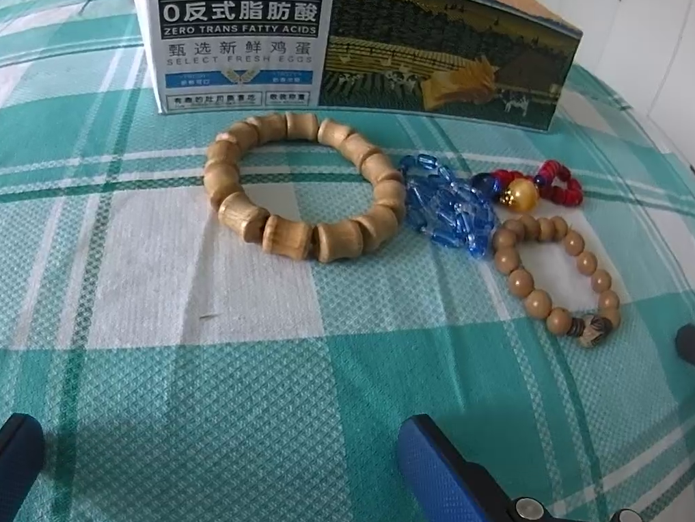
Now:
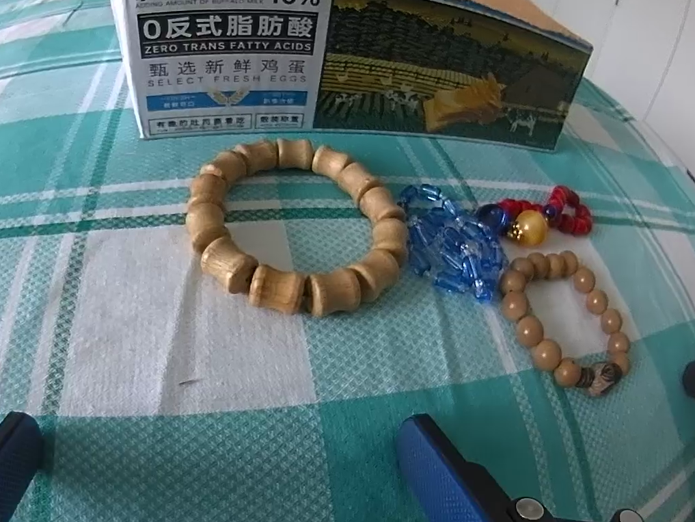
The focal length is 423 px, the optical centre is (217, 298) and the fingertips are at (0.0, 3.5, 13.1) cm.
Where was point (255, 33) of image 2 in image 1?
[265, 18]
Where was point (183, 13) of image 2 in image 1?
out of view
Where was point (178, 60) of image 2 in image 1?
[194, 41]
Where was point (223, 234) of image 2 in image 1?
[238, 190]
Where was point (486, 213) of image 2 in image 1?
[480, 180]
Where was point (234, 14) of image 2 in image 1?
[246, 0]
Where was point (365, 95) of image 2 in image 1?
[366, 75]
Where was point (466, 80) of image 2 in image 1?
[460, 62]
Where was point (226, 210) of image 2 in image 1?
[240, 172]
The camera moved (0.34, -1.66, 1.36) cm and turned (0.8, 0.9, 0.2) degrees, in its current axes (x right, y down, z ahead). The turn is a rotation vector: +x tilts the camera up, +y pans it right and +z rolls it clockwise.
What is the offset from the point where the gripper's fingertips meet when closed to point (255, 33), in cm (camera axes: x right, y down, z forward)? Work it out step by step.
Same point in image 1: (265, 18)
Lens distortion: too large to triangulate
Estimated depth ≈ 15.4 cm
Right of the camera ≈ 1.6 cm
Down from the camera ≈ -11.2 cm
From the fingertips = (right, down, depth) − fingertips = (1.6, -11.2, 15.4) − (0.0, 3.5, 13.1) = (1.6, -14.7, 2.3) cm
Between the fingers? no
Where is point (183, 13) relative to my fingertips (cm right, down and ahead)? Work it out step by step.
Same point in image 1: out of view, so can't triangulate
Estimated depth ≈ 14.4 cm
Right of the camera ≈ -1.4 cm
Down from the camera ≈ -11.6 cm
From the fingertips = (right, down, depth) − fingertips = (-1.4, -11.6, 14.4) − (0.0, 3.5, 13.1) = (-1.4, -15.1, 1.3) cm
Between the fingers? no
